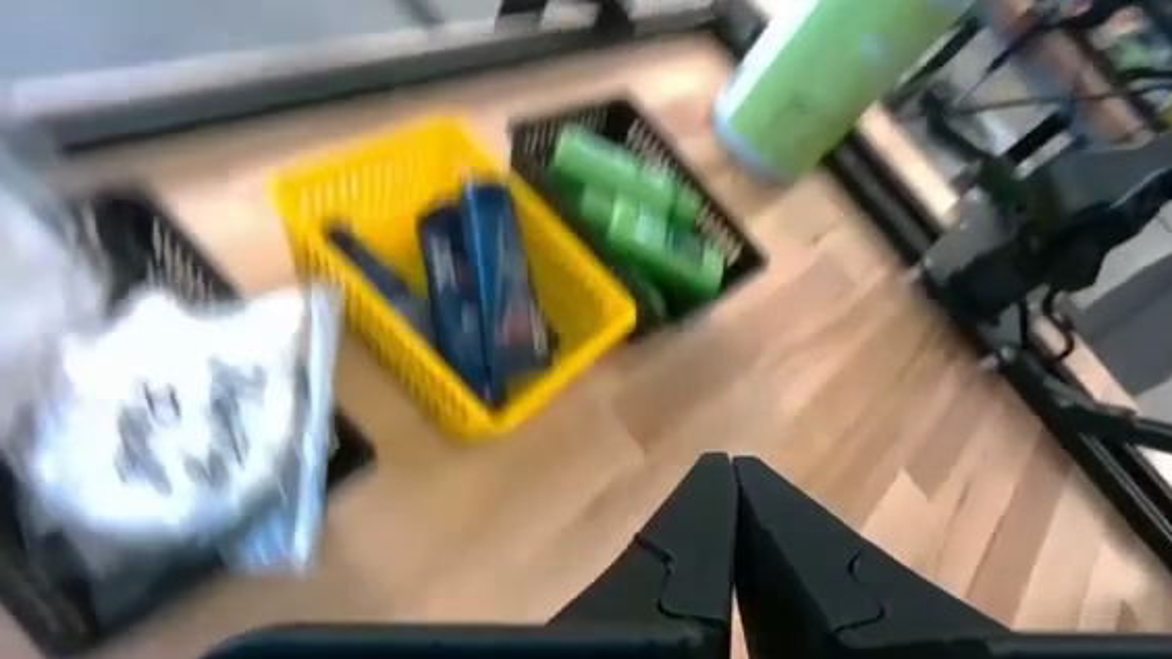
Keeping the yellow bin at pixel (381, 179) where it is, which way must the bottle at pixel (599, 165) be moved to reach it, right or left?
a: right b: left
b: left
For the dark blue packet at pixel (516, 331) to reach the location of the bottle at pixel (599, 165), what distances along the camera's left/right, up/down and forward/back are needed?
a: 38 millimetres to the right, 105 millimetres down, 56 millimetres forward b: 38 millimetres to the left, 105 millimetres up, 56 millimetres forward c: 38 millimetres to the right, 105 millimetres up, 56 millimetres forward d: 38 millimetres to the left, 105 millimetres down, 56 millimetres forward
c: 38 millimetres to the right, 105 millimetres up, 56 millimetres forward
To get the yellow bin at pixel (381, 179) onto the dark blue packet, is the required image direction down or up?
a: down b: up
a: down
The gripper's maximum opening is 400 millimetres. Is the yellow bin at pixel (381, 179) narrow enough to go between the fingers?
a: No b: Yes
b: Yes
